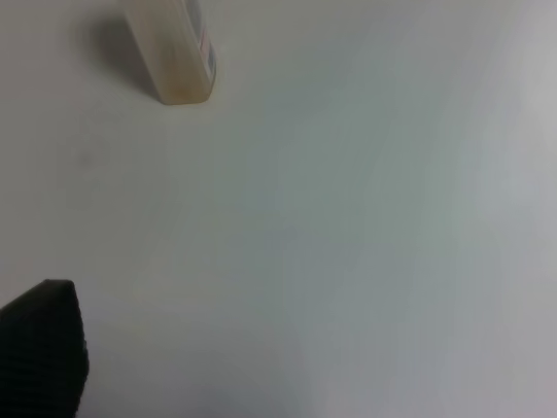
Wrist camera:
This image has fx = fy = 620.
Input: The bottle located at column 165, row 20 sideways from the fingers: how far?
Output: 118 millimetres left
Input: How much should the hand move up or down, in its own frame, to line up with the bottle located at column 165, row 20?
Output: 9 millimetres up
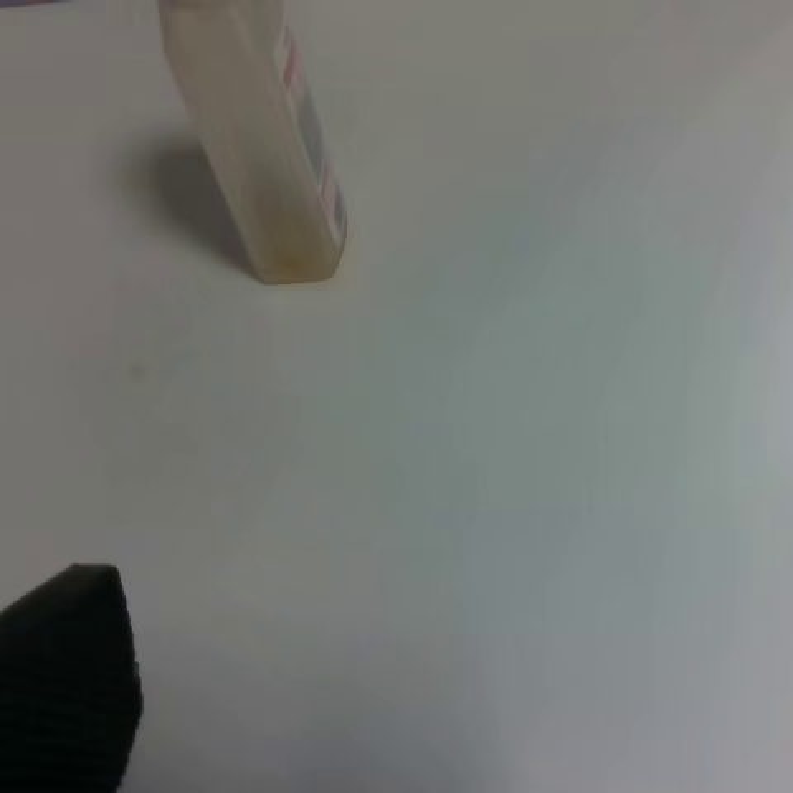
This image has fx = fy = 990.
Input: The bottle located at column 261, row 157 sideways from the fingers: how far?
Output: 120 millimetres left
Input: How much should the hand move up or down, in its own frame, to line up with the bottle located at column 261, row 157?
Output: 5 millimetres up
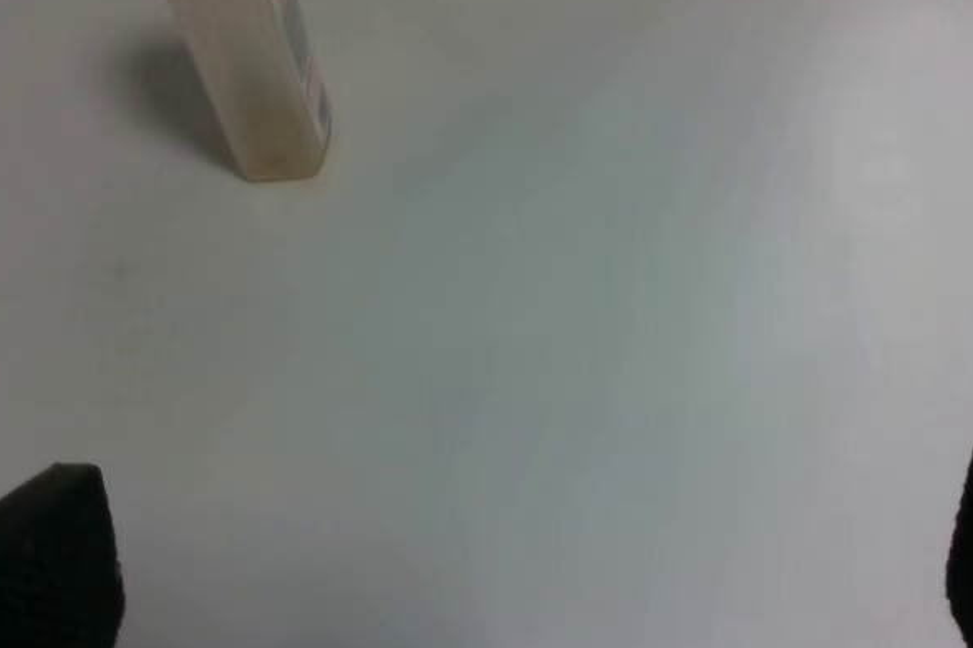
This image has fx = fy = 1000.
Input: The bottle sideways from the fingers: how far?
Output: 118 millimetres left
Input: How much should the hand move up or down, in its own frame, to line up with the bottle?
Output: 8 millimetres up
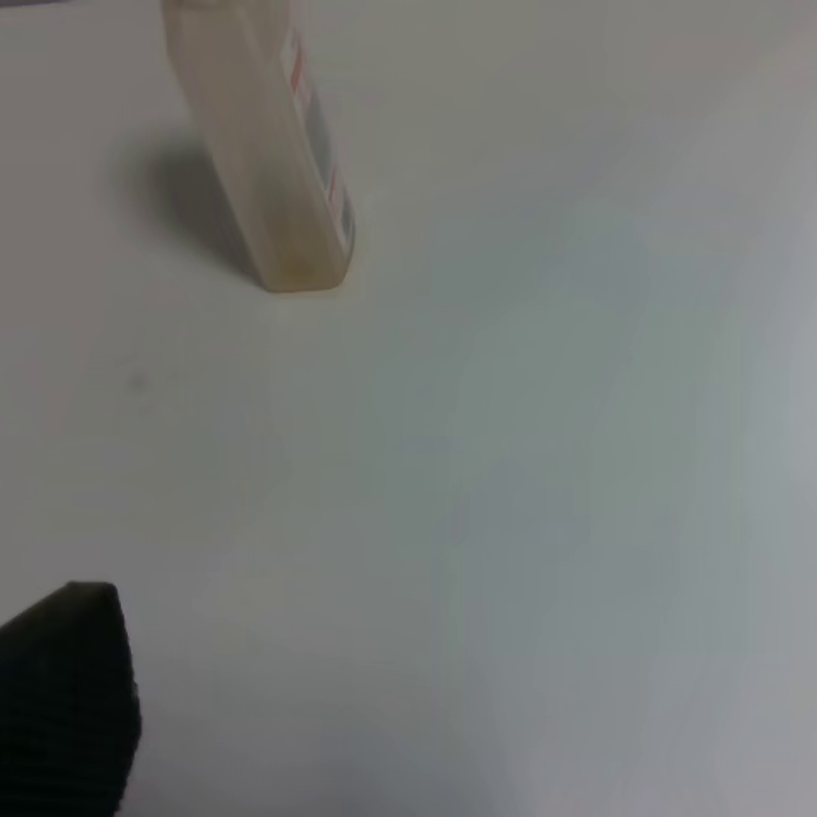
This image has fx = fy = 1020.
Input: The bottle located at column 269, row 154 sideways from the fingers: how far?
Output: 117 millimetres left
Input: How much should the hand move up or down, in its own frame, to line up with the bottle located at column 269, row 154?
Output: 9 millimetres up
